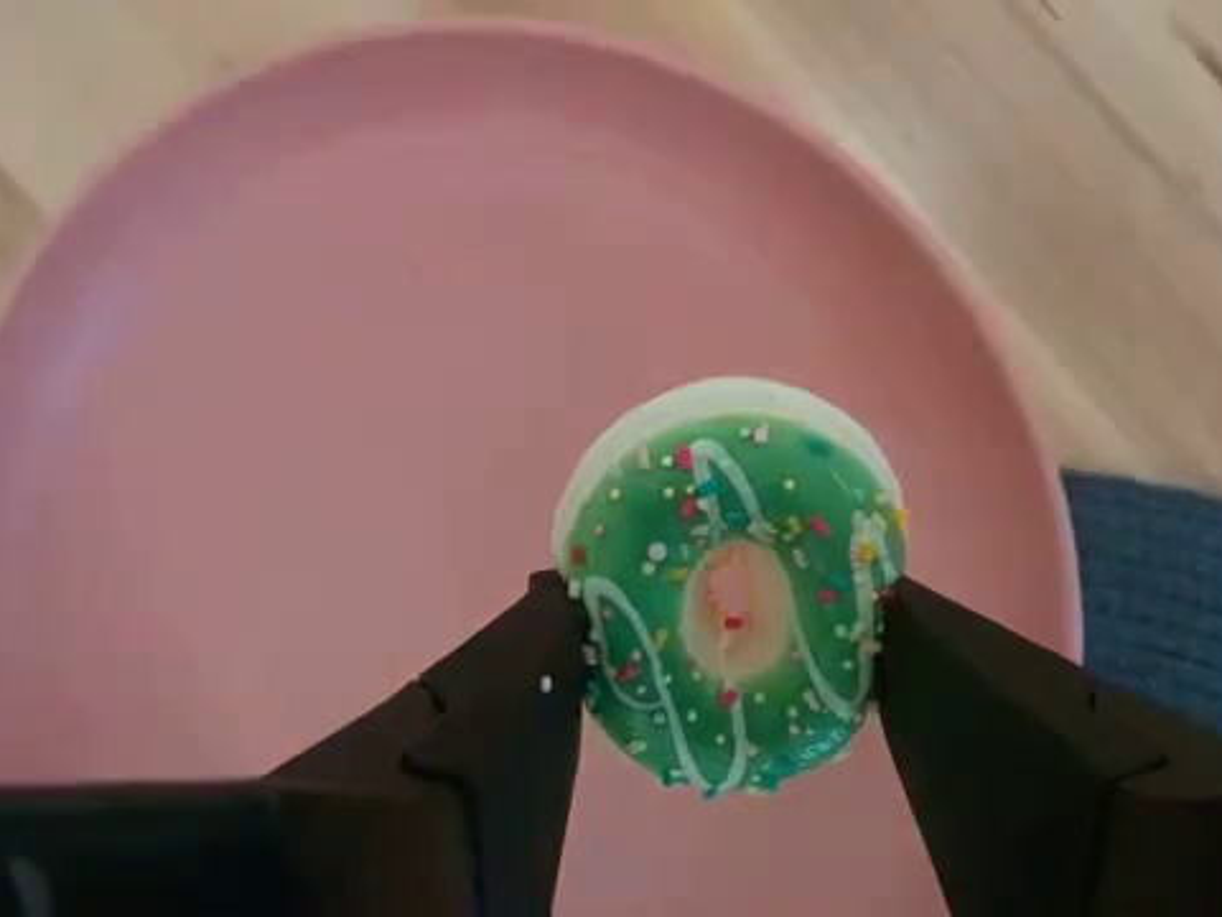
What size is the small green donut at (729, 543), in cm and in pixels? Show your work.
Real size ~ 4.9 cm
Opposite edges: (666, 782), (771, 383)
Apparent size = sqrt((771 - 666)**2 + (782 - 383)**2) = 413 px
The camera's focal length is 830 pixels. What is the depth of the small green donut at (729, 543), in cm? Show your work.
Depth = focal length * real size / apparent size = 830 * 4.9 / 413 = 9.8 cm
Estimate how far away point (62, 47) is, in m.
0.169
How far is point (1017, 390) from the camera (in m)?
0.122
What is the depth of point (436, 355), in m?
0.156
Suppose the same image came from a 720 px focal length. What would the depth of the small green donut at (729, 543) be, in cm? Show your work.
Depth = focal length * real size / apparent size = 720 * 4.9 / 413 = 8.5 cm
